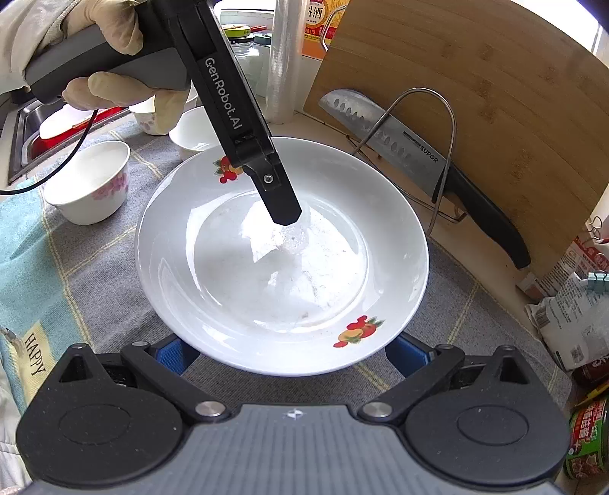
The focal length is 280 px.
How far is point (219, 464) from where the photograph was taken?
4.0cm

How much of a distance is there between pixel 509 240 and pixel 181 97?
0.294 meters

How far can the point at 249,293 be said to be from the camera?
0.154m

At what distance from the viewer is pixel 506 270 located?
0.285 metres

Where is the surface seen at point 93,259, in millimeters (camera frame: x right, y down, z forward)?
(-201, -1, 230)

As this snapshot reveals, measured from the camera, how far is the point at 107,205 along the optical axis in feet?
0.781

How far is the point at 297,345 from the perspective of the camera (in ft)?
0.429

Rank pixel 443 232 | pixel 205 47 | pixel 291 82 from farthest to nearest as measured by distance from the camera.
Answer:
pixel 291 82 > pixel 443 232 > pixel 205 47

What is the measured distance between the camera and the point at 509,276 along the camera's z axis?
28.0cm

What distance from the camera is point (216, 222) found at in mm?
176

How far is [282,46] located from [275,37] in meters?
0.019

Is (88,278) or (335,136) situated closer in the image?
(88,278)

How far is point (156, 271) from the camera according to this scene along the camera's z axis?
130 mm

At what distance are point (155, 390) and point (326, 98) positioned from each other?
0.342 metres

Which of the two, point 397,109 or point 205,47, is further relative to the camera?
point 397,109

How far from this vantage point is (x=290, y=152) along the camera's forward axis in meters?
0.199

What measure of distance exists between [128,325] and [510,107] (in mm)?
401

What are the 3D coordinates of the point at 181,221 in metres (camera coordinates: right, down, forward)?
(-0.069, -0.024, 0.162)

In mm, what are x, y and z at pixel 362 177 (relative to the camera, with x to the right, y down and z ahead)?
(48, -59, 190)

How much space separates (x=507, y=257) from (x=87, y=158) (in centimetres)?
55.0

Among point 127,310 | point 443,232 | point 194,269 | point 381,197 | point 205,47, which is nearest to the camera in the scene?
point 205,47

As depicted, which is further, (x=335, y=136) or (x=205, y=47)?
(x=335, y=136)
